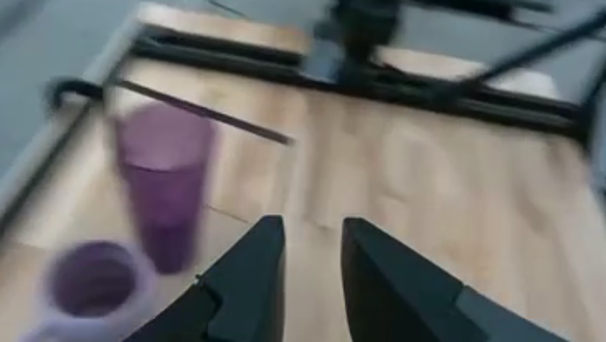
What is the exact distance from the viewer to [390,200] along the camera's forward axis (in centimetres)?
67.1

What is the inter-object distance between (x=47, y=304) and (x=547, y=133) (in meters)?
0.72

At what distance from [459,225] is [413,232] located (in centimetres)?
6.1

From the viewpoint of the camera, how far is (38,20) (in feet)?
7.87

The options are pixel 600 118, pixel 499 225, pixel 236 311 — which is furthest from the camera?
pixel 600 118

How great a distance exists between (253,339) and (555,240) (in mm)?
676

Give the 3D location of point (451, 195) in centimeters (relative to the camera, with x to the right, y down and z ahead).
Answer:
(18.6, 3.0, 69.3)

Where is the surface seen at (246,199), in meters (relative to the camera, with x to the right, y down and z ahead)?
(-0.068, 0.033, 0.640)

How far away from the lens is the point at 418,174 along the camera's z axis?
712mm

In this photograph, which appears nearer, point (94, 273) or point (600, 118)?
point (94, 273)

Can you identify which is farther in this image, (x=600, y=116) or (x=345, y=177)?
(x=600, y=116)

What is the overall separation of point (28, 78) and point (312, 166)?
1.86 m

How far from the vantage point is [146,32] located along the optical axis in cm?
86.2

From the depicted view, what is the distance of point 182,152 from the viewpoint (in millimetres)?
475

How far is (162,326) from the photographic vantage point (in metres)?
0.06

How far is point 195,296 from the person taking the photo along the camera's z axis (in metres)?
0.07

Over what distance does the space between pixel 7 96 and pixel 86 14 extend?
667 mm

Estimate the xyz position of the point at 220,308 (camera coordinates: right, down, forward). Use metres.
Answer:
(-0.010, 0.017, 0.067)

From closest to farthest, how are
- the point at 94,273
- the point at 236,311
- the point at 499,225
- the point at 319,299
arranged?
the point at 236,311 → the point at 94,273 → the point at 319,299 → the point at 499,225

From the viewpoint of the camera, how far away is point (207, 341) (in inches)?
2.33

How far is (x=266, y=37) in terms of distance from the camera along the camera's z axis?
0.91 metres

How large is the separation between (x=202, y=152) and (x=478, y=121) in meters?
0.51

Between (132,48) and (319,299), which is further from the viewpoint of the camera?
(132,48)
